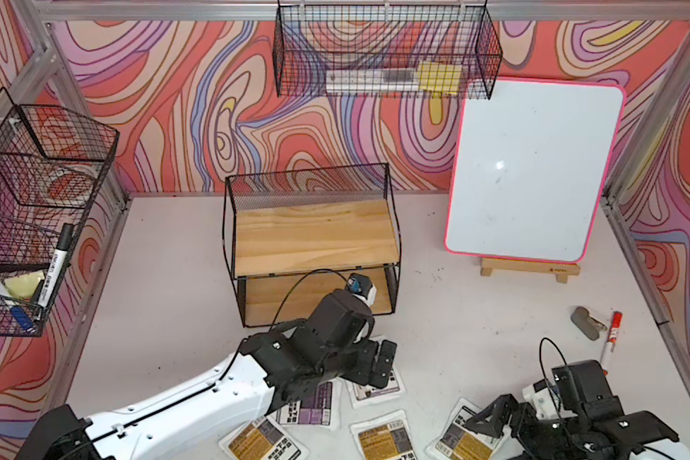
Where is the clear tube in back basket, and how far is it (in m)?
(347, 80), 0.831 m
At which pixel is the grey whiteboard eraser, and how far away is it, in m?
(580, 316), 1.001 m
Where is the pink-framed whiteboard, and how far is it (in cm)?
(533, 160), 95.8 cm
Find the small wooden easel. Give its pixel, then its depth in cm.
(561, 270), 103.0 cm
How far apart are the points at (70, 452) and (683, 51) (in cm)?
115.9
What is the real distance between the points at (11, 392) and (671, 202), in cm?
128.7
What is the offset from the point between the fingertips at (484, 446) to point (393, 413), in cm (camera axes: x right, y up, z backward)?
-13.7, 3.0, -7.2
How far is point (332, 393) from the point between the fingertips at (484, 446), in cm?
26.4
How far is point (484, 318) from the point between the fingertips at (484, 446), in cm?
26.6
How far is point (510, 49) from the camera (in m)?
0.993
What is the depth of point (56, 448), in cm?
42.8
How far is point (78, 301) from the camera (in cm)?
108.5
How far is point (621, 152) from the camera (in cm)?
118.7
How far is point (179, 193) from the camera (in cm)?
125.7
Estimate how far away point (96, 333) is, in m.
1.007
